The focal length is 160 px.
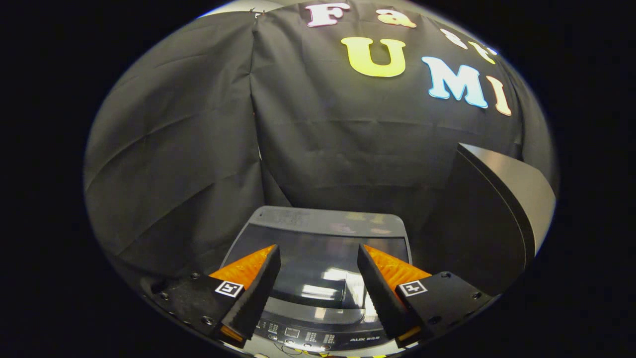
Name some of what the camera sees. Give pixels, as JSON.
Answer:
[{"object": "washing machine lid", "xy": [318, 258]}]

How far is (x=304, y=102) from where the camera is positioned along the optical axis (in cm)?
51.7

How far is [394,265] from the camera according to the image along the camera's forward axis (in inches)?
3.80

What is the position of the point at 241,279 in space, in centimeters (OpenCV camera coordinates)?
(-5.0, 6.7, 7.6)

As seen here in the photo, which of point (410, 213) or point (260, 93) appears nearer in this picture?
point (260, 93)

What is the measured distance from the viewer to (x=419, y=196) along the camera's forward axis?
61.7 centimetres

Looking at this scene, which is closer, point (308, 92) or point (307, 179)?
point (308, 92)

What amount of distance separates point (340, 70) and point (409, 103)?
28.9cm

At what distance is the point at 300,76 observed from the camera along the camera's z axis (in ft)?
1.505

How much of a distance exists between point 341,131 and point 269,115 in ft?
0.914

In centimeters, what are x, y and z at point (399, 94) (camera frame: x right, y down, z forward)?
(28.2, -38.1, 45.5)

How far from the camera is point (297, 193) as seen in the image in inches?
27.37

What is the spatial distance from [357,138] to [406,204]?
1.269 feet

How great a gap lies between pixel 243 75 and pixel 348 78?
0.389 m

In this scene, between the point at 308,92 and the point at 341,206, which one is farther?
the point at 341,206

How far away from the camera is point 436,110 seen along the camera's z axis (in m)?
0.445

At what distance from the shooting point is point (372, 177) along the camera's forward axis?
626 mm

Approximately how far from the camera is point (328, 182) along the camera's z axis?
65.7 centimetres
